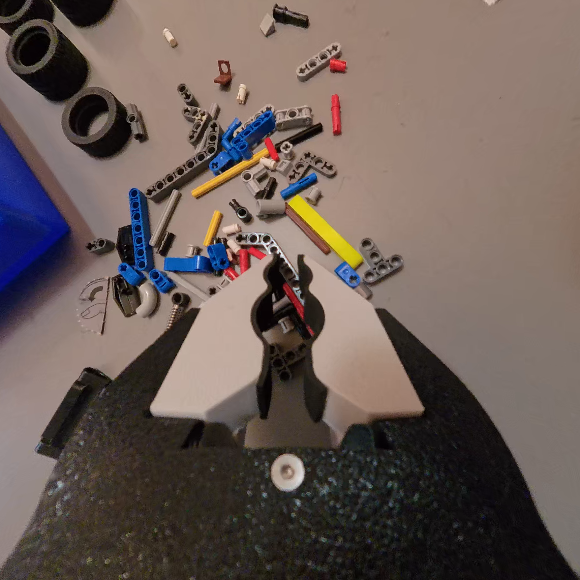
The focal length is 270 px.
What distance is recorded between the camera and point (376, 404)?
6.6 centimetres

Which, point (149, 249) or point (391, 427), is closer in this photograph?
point (391, 427)

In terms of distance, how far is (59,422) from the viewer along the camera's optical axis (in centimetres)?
16.5

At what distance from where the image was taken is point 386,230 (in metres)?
0.156

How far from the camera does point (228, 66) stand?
176 millimetres

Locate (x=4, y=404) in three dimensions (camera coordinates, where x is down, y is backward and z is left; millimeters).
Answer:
(76, -183, 190)

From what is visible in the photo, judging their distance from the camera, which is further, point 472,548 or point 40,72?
point 40,72

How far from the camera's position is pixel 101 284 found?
181 mm

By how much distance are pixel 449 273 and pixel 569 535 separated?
13.2cm

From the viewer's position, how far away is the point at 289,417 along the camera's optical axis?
0.506 ft

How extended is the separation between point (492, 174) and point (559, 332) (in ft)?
0.294

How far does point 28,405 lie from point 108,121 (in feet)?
0.636

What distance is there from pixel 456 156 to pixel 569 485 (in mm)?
175

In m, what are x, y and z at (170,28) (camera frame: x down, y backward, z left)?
(-0.189, -0.193, 0.086)

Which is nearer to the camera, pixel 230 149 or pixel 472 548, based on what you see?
pixel 472 548

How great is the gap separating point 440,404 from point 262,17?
0.821ft

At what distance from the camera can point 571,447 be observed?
13.2cm

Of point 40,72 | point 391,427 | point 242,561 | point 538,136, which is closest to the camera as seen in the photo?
point 242,561

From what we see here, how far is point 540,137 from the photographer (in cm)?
14.8

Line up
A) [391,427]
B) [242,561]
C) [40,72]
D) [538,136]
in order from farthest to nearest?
[40,72]
[538,136]
[391,427]
[242,561]

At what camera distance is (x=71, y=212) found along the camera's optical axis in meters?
0.191

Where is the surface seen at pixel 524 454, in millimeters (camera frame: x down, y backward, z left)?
(80, -135, -115)

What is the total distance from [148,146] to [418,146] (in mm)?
177
